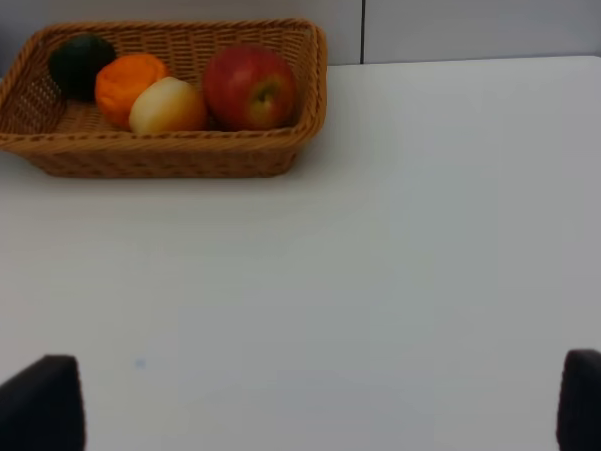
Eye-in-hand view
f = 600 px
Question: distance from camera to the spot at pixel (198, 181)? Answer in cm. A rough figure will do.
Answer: 56 centimetres

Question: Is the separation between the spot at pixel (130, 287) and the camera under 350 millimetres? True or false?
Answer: false

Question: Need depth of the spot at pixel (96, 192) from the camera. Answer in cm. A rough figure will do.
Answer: 56 centimetres

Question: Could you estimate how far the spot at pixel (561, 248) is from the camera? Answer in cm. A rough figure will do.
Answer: 49 centimetres

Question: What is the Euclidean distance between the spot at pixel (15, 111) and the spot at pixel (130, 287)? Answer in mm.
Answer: 206 millimetres

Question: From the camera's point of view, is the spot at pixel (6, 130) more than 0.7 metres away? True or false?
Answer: false

